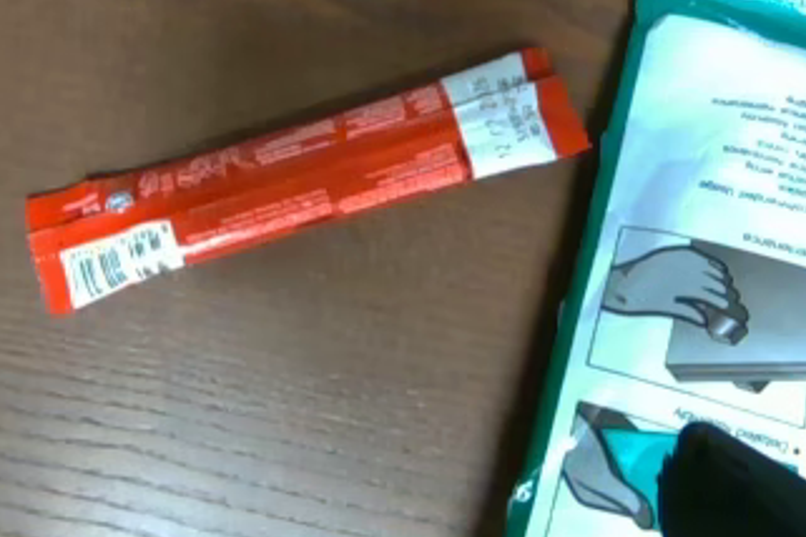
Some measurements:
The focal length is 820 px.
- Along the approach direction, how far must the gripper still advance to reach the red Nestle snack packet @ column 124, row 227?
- Roughly 5.1 in
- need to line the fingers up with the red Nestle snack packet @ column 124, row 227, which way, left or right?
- Left
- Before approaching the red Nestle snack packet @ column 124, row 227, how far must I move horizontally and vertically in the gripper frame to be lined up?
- 2.0 in left; 1.6 in down
